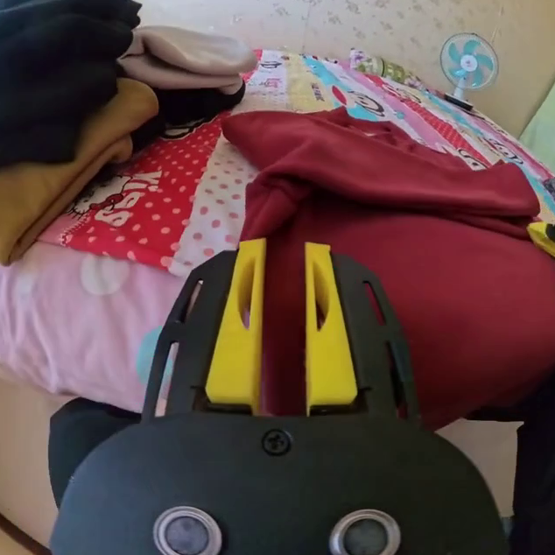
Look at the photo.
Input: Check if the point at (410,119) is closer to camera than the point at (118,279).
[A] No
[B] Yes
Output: [A]
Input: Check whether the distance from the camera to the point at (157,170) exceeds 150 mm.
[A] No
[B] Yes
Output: [B]
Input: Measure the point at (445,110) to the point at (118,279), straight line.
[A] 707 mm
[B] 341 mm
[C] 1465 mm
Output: [C]
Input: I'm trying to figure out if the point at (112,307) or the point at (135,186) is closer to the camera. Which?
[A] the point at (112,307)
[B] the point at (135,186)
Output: [A]
